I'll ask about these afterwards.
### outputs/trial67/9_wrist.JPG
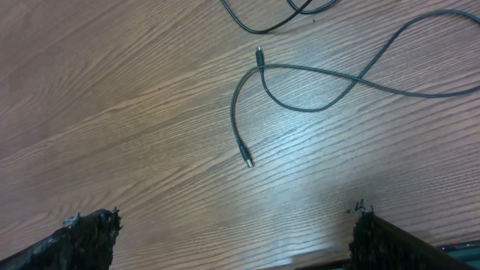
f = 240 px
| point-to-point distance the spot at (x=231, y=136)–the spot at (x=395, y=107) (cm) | 25 |
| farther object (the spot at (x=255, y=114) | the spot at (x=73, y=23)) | spot at (x=73, y=23) |
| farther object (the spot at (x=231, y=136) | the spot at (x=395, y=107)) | spot at (x=231, y=136) |
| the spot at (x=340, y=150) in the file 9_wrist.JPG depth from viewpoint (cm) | 36 |
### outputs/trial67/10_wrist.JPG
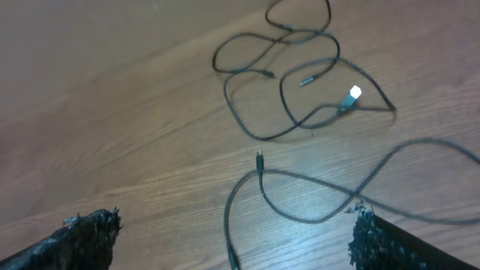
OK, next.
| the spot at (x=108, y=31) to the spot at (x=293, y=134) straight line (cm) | 53 |
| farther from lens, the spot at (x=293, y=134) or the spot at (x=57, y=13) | spot at (x=57, y=13) |
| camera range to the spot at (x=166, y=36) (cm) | 64 |
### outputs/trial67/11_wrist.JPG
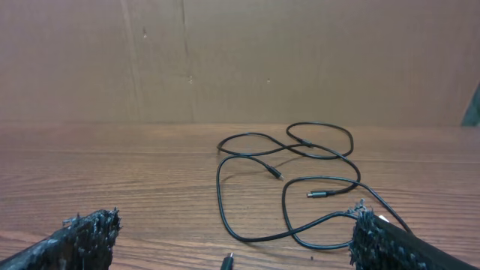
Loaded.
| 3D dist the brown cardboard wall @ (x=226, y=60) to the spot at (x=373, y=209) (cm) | 43 |
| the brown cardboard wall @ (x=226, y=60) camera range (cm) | 58 |
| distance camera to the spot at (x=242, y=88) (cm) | 60 |
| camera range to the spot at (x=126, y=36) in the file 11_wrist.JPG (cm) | 58 |
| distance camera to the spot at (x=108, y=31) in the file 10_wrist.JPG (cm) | 61 |
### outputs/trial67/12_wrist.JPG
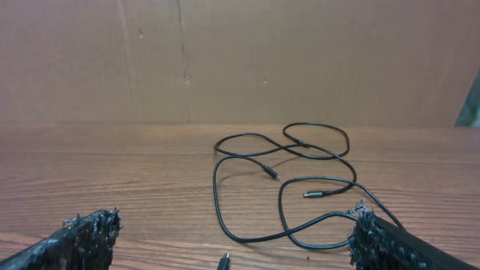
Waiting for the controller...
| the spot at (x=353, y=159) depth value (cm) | 47 |
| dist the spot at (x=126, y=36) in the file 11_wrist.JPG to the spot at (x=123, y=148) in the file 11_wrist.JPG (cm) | 27 |
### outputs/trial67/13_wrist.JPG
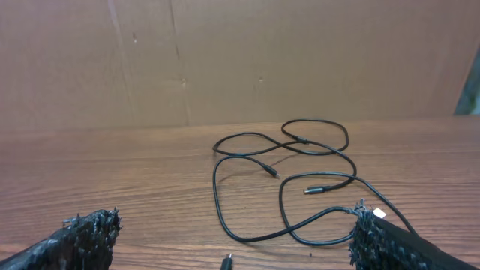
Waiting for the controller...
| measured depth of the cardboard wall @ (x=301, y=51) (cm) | 56 |
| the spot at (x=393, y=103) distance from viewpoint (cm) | 59 |
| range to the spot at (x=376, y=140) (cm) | 51 |
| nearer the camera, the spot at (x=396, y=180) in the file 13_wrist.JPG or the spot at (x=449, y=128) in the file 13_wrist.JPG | spot at (x=396, y=180) in the file 13_wrist.JPG |
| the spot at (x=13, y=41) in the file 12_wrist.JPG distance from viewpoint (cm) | 60 |
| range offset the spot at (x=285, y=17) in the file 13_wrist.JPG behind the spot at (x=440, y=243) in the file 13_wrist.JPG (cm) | 24 |
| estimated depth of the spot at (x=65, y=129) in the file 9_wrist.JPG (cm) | 54 |
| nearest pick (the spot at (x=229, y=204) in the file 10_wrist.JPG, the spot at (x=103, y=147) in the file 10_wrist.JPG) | spot at (x=229, y=204) in the file 10_wrist.JPG |
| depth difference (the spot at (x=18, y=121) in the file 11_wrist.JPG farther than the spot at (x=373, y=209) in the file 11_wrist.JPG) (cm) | 35 |
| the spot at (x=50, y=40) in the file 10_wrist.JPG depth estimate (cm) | 60 |
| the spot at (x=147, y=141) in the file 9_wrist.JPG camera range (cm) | 47 |
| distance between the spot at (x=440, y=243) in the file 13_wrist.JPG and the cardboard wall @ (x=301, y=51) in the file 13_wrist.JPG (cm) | 43 |
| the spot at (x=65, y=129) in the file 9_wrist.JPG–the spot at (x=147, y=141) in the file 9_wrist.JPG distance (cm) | 23 |
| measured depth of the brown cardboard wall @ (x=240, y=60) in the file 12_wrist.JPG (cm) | 57 |
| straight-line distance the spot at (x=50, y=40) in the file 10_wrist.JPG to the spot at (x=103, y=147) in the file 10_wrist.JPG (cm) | 31 |
